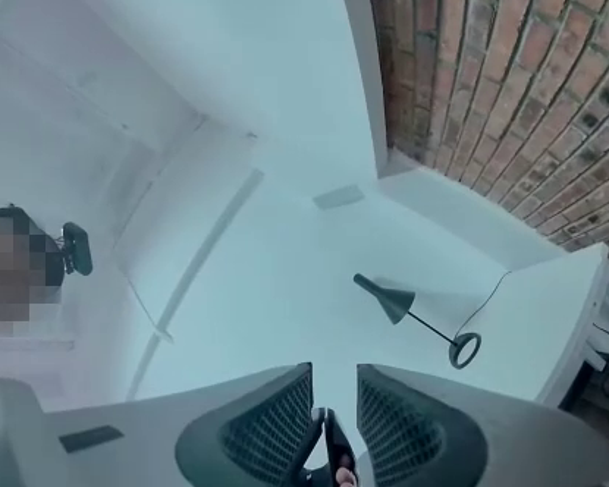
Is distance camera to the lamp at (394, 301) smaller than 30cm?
nope
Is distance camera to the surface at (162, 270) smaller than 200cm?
yep
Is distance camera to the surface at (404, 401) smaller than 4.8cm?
nope
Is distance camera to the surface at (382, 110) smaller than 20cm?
nope
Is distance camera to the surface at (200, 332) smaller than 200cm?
yep
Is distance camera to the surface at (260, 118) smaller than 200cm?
yep
